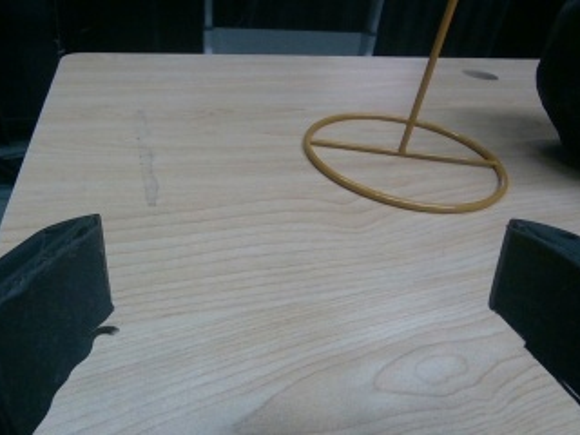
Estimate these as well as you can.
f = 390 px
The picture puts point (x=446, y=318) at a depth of 19 centimeters.
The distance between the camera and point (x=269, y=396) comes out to 15 centimeters.
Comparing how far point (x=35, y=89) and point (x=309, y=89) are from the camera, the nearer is point (x=309, y=89).
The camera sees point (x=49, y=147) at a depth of 28 centimeters.
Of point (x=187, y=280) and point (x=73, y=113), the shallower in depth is point (x=187, y=280).
